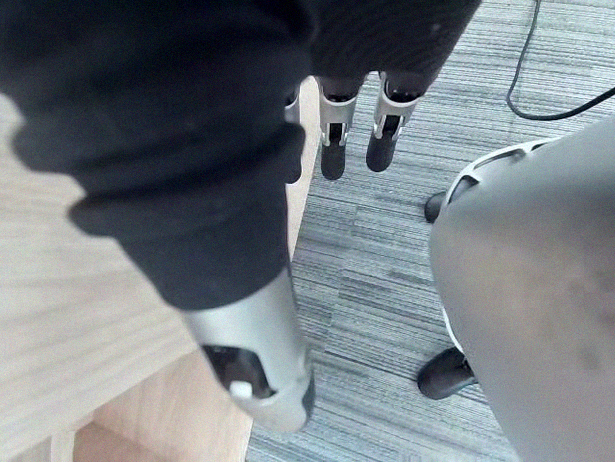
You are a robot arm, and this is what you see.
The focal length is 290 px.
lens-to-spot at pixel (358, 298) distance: 61 cm
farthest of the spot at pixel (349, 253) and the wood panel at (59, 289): the spot at pixel (349, 253)
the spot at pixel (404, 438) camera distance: 58 cm
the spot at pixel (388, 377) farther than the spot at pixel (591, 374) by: 47 cm
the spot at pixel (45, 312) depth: 14 cm
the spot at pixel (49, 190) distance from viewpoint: 13 cm
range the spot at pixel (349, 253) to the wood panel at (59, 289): 52 cm
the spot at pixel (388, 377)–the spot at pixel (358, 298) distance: 17 cm
